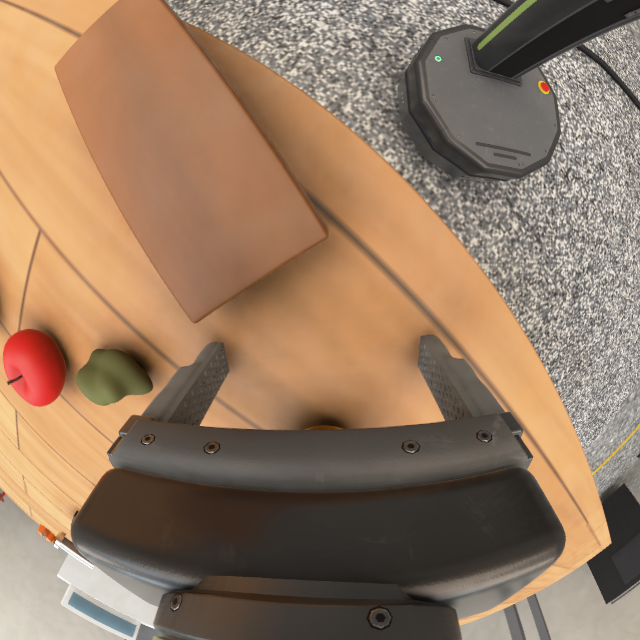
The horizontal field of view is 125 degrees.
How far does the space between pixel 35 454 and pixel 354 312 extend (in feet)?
1.540

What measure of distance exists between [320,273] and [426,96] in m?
0.760

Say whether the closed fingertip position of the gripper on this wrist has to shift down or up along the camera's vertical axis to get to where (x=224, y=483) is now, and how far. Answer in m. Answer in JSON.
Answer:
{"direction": "down", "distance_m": 0.018}

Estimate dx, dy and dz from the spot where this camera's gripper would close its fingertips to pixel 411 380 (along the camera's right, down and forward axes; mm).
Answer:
(54, 17, 5)

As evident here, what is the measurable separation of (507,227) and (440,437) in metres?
1.171

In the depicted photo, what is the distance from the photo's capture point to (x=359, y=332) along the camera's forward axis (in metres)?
0.157

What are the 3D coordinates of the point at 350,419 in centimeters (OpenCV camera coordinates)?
(1.9, 6.4, 17.9)

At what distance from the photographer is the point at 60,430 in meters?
0.209

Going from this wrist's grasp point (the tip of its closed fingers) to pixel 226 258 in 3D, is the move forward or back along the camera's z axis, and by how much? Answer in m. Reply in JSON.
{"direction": "back", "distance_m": 0.053}

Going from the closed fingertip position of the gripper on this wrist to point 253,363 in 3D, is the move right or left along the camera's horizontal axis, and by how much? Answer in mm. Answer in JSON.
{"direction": "left", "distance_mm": 40}

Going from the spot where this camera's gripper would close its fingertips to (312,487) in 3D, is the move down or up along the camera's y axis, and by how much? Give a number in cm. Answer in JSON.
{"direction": "down", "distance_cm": 1.7}

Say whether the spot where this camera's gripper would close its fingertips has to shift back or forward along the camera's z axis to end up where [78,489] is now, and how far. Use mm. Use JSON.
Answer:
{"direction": "forward", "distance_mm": 92}

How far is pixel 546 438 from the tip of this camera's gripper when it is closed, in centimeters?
21.9

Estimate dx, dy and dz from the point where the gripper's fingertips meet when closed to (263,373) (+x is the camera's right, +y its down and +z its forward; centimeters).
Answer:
(-3.4, 1.2, 0.6)

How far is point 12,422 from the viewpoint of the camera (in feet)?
0.727

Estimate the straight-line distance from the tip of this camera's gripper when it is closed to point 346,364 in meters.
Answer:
0.015

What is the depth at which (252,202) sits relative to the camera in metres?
0.101

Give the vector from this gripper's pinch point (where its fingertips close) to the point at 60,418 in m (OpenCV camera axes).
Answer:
(-0.263, 0.080, 0.039)

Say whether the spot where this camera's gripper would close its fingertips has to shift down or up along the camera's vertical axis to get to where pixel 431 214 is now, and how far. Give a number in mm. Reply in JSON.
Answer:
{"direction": "up", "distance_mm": 72}

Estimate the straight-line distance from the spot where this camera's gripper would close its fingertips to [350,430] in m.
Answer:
0.090
